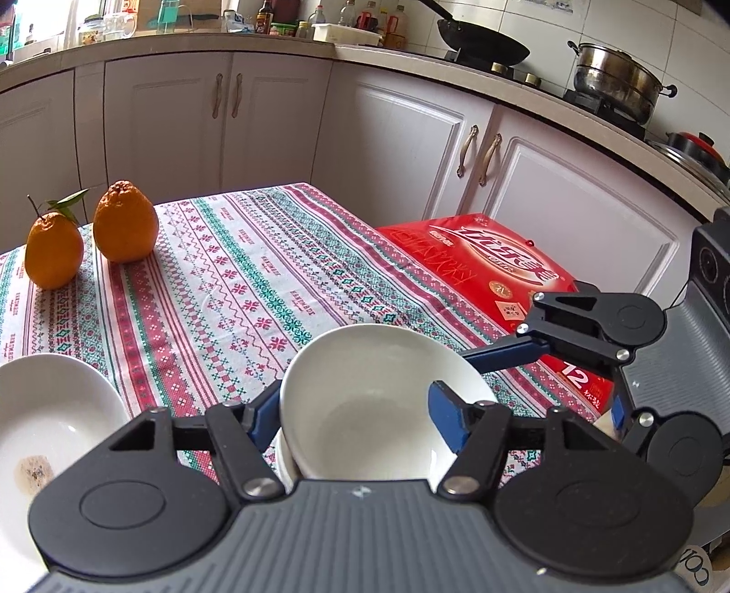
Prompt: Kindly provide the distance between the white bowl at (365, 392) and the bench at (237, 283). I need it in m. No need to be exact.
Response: 0.22

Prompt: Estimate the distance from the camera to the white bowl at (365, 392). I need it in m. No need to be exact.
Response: 0.18

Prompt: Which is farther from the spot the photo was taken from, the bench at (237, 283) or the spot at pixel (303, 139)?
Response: spot at pixel (303, 139)

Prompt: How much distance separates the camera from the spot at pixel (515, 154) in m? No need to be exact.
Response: 0.68

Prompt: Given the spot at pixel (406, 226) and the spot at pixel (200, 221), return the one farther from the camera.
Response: spot at pixel (406, 226)

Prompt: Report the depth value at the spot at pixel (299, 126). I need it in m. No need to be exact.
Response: 1.06

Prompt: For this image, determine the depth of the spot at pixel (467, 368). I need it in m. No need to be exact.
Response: 0.18

